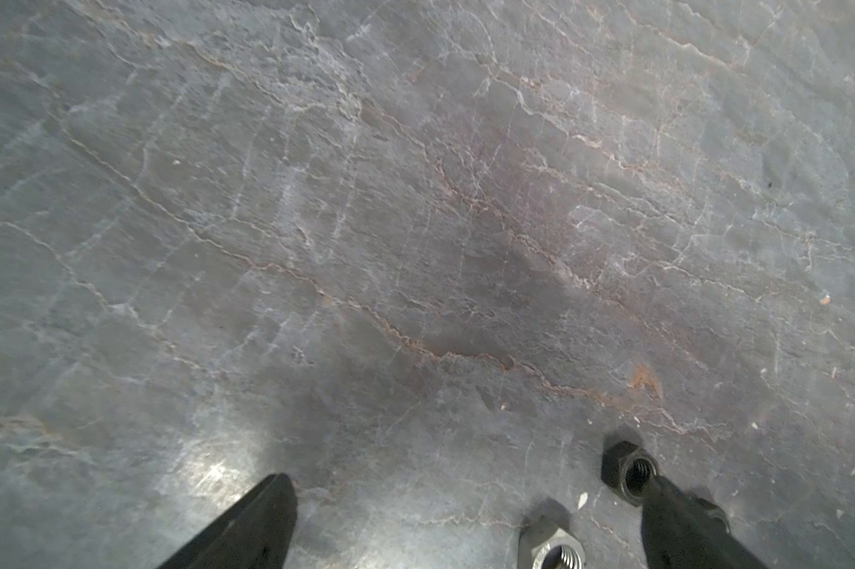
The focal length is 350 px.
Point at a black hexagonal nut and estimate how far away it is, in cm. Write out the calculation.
Position in the image: (630, 468)
Edges: (615, 492), (640, 447)
Size in the image = sqrt((640 - 615)^2 + (492 - 447)^2) = 51 px
Physical size: about 2.1 cm
Depth = focal length * physical size / size in the image = 350 * 2.1 / 51 = 14.4 cm
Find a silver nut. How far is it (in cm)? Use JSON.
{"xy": [553, 559], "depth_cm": 14.4}
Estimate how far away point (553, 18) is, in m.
0.17
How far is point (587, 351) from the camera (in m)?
0.16
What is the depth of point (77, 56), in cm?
11.7
